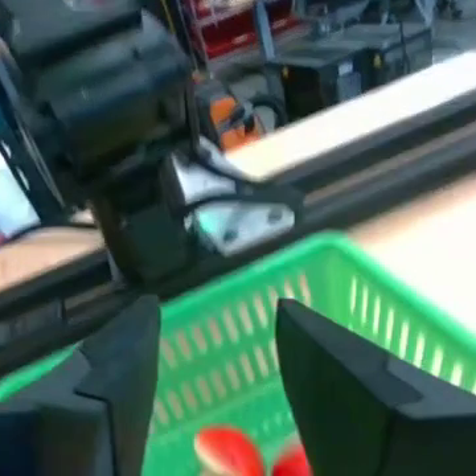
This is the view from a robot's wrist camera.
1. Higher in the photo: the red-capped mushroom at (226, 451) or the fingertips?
the fingertips
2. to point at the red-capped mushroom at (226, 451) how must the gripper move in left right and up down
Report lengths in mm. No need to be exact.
right 5, then down 63
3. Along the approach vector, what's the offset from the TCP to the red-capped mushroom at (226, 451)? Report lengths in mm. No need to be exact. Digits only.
15
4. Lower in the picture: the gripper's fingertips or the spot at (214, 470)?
the spot at (214, 470)
